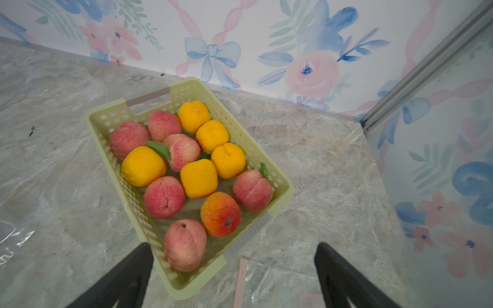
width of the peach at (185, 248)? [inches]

2.2 in

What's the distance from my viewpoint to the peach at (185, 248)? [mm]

231 mm

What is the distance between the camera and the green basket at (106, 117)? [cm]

29.5 cm

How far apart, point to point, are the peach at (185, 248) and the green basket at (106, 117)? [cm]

24.2 cm

